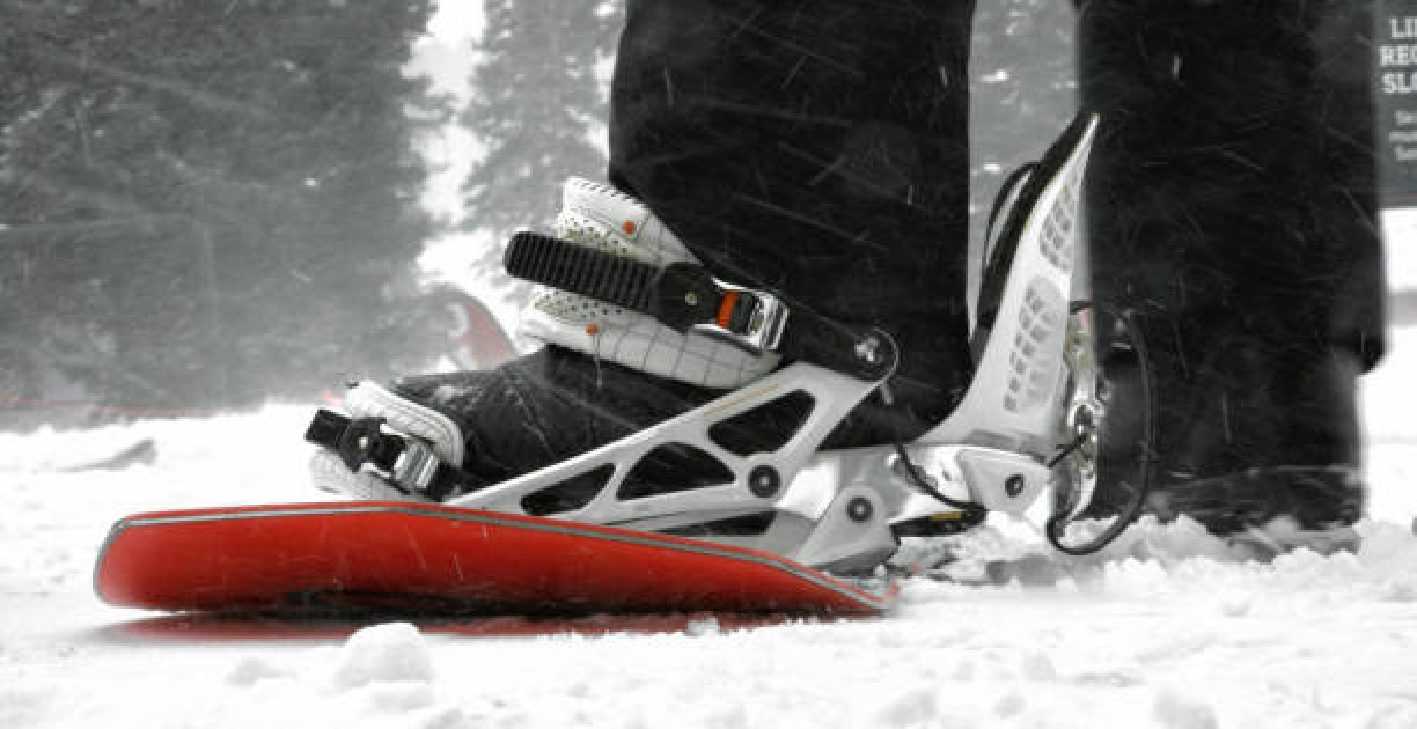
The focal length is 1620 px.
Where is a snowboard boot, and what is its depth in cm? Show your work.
Pixel: (584, 378)
Edges: (316, 457), (913, 383)
Span in pixels = sqrt((913 - 316)^2 + (457 - 383)^2) = 602 px
Real span ≈ 32.8 cm
Depth = focal length * real span / span in pixels = 1620 * 32.8 / 602 = 88.3 cm
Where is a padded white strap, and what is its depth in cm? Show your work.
Pixel: (617, 322)
Edges: (556, 218), (711, 387)
Span in pixels = sqrt((711 - 556)^2 + (387 - 218)^2) = 229 px
Real span ≈ 12.5 cm
Depth = focal length * real span / span in pixels = 1620 * 12.5 / 229 = 88.4 cm
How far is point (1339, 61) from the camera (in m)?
1.047
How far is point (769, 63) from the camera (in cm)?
87.2
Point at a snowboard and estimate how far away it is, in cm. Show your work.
Pixel: (443, 565)
Edges: (103, 551), (887, 586)
Span in pixels = sqrt((887 - 103)^2 + (586 - 551)^2) = 785 px
Real span ≈ 37.9 cm
Depth = focal length * real span / span in pixels = 1620 * 37.9 / 785 = 78.2 cm
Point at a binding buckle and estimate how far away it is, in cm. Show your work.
Pixel: (376, 450)
Edges: (311, 422), (434, 475)
Span in pixels = sqrt((434 - 311)^2 + (475 - 422)^2) = 134 px
Real span ≈ 7.1 cm
Depth = focal length * real span / span in pixels = 1620 * 7.1 / 134 = 85.8 cm
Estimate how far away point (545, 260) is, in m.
0.872
